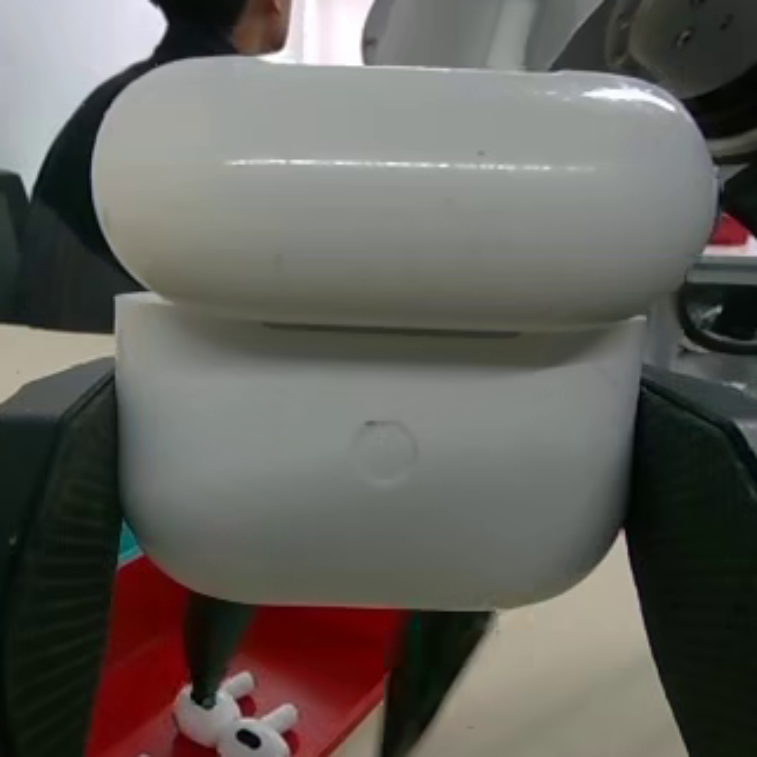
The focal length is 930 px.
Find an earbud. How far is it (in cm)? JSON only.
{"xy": [252, 751], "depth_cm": 27.0}
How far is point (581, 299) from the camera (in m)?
0.079
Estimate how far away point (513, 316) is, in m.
0.080
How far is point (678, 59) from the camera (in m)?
0.251
